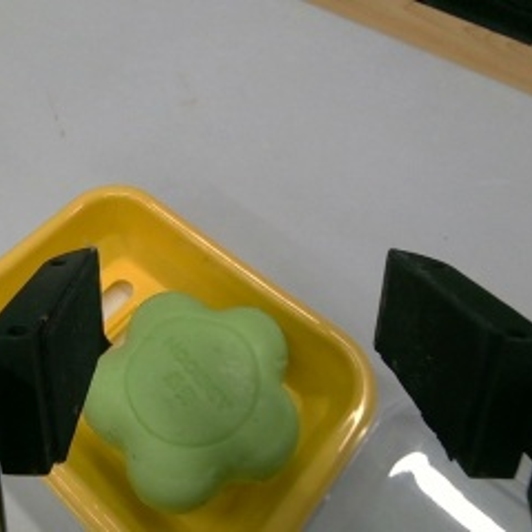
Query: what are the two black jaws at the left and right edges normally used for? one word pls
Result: Gripping
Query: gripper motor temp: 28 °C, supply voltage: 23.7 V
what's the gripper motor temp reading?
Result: 28 °C
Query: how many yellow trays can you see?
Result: There is one yellow tray.
Query: Not the length, the width: how wide is the green flower-shaped soap @ (202, 393)?
Result: approximately 6.0 centimetres
Query: What's the depth of the green flower-shaped soap @ (202, 393) in this frame?
Result: approximately 13.5 centimetres
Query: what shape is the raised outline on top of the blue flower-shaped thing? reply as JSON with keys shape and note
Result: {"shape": "circle", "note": "the flower-shaped thing is green, not blue"}
